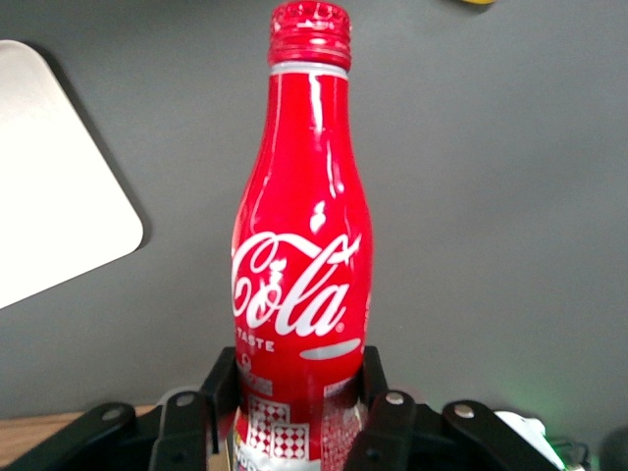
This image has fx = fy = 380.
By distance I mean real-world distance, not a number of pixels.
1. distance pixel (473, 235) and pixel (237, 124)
36 cm
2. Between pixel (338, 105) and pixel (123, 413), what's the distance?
11 cm
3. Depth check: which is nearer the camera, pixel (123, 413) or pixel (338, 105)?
pixel (123, 413)
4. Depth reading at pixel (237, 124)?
46 cm
